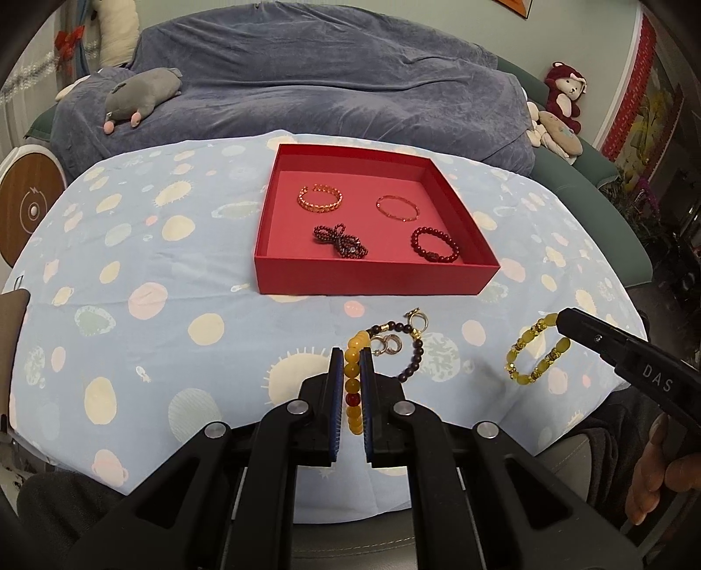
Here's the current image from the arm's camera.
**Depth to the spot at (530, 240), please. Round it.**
Relative to the camera, the spot at (530, 240) sits at a depth of 40 centimeters.

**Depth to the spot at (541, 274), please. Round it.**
Relative to the camera, the spot at (541, 274) sits at a depth of 34 centimeters.

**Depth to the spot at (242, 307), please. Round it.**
Relative to the camera, the spot at (242, 307) sits at a depth of 23 centimeters.

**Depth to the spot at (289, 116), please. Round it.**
Relative to the camera, the spot at (289, 116) sits at a depth of 78 centimeters.

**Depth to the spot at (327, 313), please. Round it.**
Relative to the camera, the spot at (327, 313) sits at a depth of 25 centimeters.

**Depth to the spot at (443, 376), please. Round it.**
Relative to the camera, the spot at (443, 376) sits at a depth of 22 centimeters.

